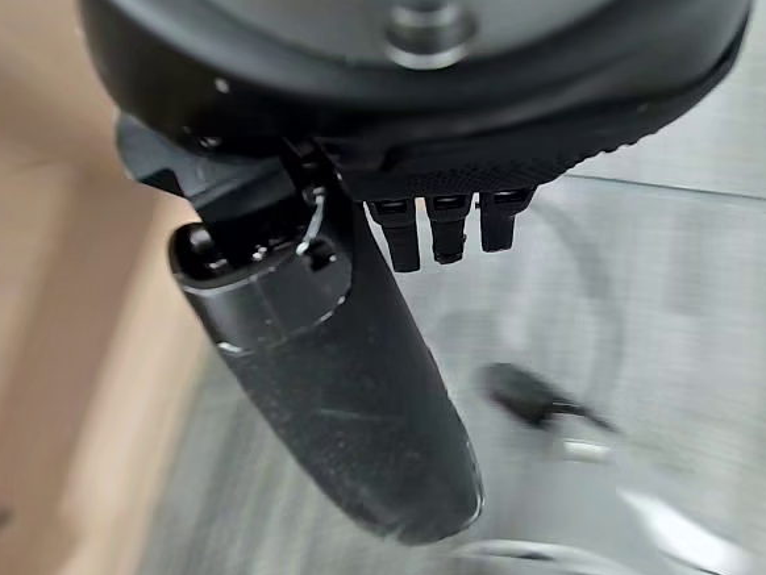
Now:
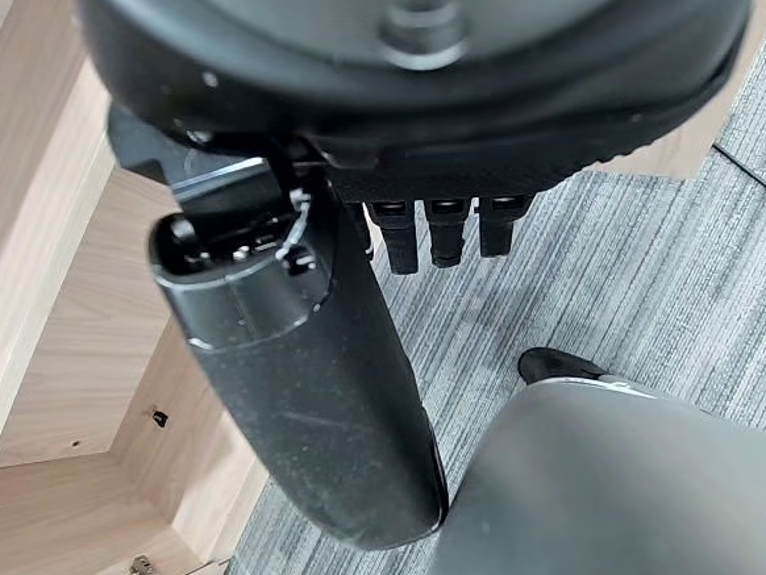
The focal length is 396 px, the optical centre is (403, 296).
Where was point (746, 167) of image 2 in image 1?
hidden
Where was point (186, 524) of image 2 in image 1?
out of view
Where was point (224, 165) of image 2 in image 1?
moved
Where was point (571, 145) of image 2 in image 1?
on the gripper
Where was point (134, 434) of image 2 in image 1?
out of view
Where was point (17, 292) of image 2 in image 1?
out of view
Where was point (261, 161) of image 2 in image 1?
moved
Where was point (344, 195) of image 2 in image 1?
on the gripper
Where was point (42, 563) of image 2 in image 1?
out of view
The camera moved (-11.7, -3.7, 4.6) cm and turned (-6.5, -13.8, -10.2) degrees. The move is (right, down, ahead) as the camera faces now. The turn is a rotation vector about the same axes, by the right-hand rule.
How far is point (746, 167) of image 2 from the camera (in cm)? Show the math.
Match in image 1: hidden, so can't triangulate
Estimated depth ~ 52.3 cm
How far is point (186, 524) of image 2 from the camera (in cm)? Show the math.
Match in image 1: out of view, so can't triangulate
Estimated depth ~ 70.3 cm
